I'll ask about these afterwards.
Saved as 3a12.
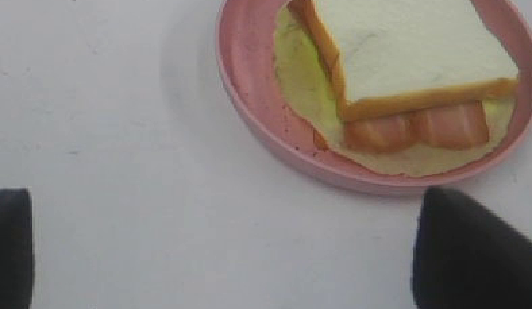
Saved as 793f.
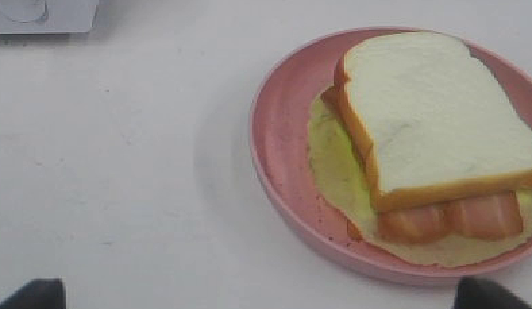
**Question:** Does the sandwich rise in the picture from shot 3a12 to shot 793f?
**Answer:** no

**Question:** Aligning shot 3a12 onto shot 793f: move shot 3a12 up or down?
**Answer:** down

